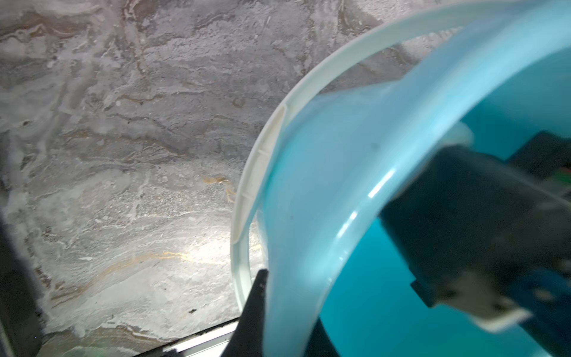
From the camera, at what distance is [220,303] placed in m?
0.229

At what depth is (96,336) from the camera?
0.662ft

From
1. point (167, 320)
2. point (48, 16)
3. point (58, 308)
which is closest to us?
point (167, 320)

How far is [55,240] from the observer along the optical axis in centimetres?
18.8

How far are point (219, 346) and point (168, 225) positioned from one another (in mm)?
145

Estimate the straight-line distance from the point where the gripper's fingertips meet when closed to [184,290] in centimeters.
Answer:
17.9

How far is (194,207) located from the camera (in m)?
0.217

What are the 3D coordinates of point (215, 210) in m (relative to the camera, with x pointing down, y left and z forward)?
(0.039, 0.075, 0.223)

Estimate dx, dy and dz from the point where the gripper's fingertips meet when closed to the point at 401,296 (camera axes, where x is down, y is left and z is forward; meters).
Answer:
(0.040, -0.092, 0.059)

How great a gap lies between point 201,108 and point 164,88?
0.123 feet

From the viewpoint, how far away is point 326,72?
111 millimetres

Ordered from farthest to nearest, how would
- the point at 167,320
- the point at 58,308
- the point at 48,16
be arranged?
the point at 58,308, the point at 48,16, the point at 167,320

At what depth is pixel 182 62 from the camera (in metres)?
0.204

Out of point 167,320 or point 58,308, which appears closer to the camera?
point 167,320

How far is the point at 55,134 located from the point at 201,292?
20.0 centimetres

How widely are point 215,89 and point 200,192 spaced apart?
105 mm

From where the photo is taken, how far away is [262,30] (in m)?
0.225

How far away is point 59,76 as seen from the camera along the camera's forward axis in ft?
0.586

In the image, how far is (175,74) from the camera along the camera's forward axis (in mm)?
204

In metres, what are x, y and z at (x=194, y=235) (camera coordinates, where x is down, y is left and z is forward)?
(0.065, 0.096, 0.219)

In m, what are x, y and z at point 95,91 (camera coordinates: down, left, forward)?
(-0.071, 0.176, 0.187)

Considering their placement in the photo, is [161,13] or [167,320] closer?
[167,320]

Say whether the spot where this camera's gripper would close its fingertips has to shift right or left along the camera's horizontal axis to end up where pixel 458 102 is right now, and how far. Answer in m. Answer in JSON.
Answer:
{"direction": "right", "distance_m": 0.046}

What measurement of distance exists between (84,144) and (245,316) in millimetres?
227

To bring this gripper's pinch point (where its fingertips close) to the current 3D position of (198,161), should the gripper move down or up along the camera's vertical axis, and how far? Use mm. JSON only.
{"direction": "up", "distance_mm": 61}

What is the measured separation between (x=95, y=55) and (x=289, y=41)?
19.3cm
